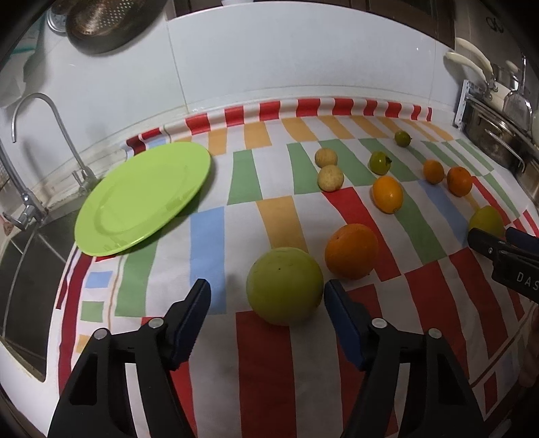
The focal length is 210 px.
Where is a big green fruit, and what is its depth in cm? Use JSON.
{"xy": [285, 286], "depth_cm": 10.3}
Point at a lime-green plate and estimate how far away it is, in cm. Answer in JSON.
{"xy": [141, 199], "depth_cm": 23.4}
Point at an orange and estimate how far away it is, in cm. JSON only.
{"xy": [352, 251], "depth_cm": 12.6}
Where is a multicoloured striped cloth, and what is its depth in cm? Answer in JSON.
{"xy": [276, 219], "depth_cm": 19.1}
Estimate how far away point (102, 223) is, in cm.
21.2
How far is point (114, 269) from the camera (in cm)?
16.9
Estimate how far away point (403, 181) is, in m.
0.214
